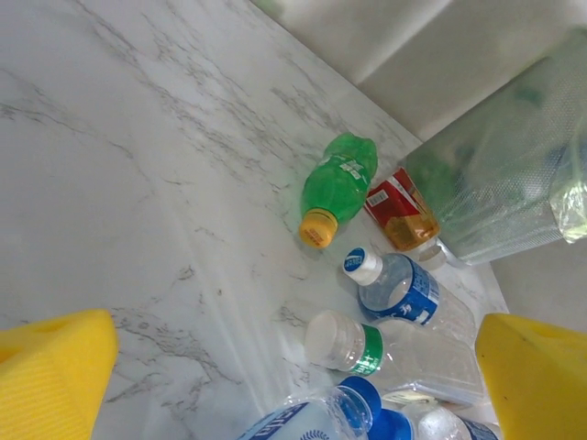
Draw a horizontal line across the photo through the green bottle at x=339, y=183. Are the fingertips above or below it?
Below.
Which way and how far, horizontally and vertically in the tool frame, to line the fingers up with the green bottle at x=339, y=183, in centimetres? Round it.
4 cm to the right and 6 cm down.
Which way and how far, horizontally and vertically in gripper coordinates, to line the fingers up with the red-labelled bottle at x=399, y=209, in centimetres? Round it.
12 cm to the right and 12 cm down.
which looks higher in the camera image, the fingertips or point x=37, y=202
Point x=37, y=202.
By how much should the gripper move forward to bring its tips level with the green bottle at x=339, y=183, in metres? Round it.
0.23 m.
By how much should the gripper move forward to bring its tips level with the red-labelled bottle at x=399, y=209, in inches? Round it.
12 in.
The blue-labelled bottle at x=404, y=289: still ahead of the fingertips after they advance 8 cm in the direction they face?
Yes.
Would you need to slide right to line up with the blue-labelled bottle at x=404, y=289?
Yes.
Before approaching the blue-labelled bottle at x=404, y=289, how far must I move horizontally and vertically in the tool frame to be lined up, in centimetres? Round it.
9 cm to the right and 14 cm down.
